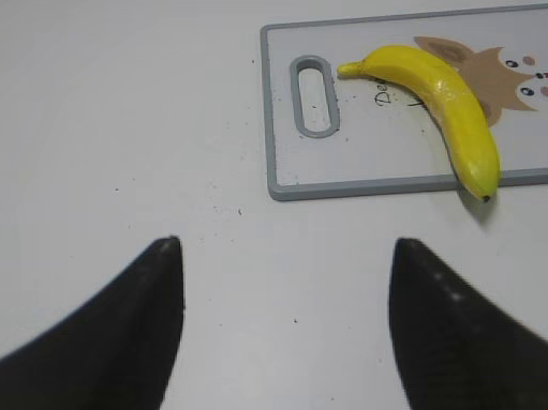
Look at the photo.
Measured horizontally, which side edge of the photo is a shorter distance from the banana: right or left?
Right
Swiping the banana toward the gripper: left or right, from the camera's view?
Left
